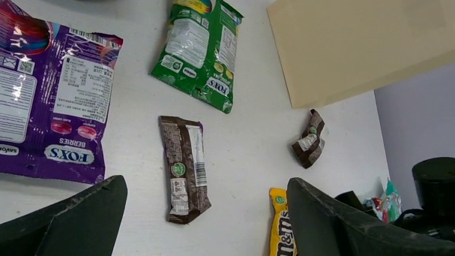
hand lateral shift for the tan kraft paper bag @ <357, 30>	216 mm right.
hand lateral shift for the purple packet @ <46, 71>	153 mm left.
